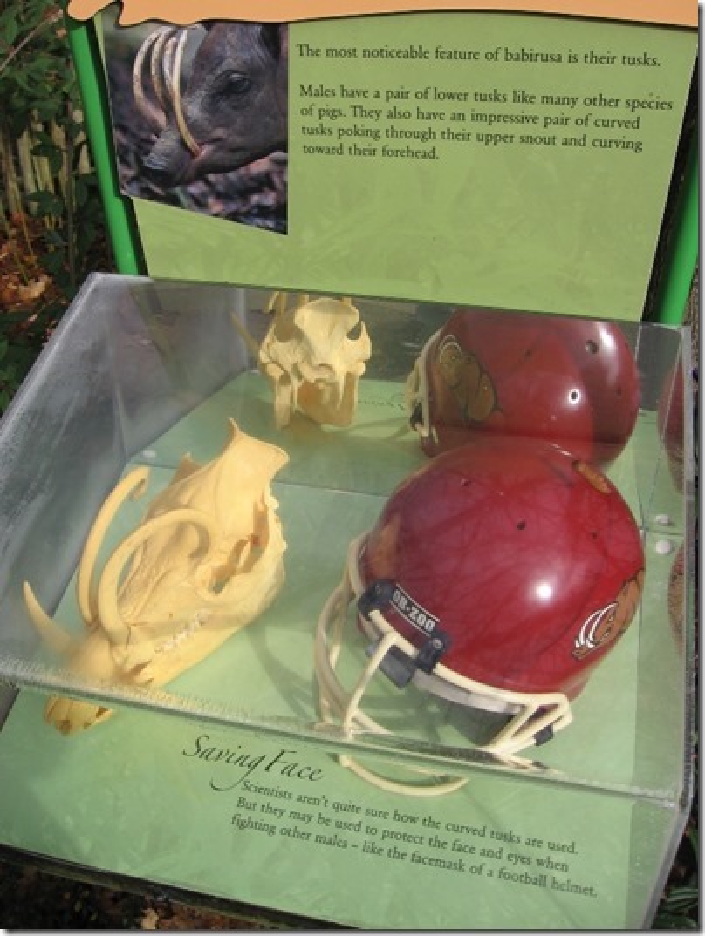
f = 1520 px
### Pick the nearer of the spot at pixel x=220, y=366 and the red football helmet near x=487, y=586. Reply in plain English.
Of the spot at pixel x=220, y=366 and the red football helmet near x=487, y=586, the camera is closer to the red football helmet near x=487, y=586.

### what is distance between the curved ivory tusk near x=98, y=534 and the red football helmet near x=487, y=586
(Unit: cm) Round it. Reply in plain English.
The actual distance between the curved ivory tusk near x=98, y=534 and the red football helmet near x=487, y=586 is close to 32 cm.

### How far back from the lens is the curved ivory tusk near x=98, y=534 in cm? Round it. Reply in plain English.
Seen from the camera, the curved ivory tusk near x=98, y=534 lies at a depth of 122 cm.

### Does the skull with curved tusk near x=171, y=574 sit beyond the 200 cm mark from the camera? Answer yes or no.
No.

